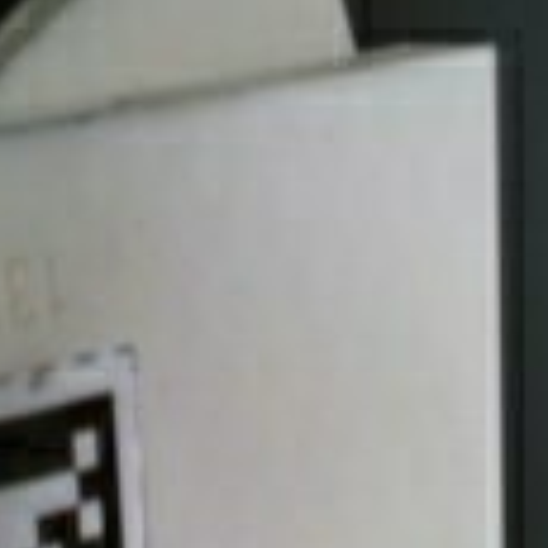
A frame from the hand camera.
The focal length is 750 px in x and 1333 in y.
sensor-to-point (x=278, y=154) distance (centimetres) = 9.1
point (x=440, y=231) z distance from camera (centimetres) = 9.6
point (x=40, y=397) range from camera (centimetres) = 8.8
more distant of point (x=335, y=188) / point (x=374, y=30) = point (x=374, y=30)
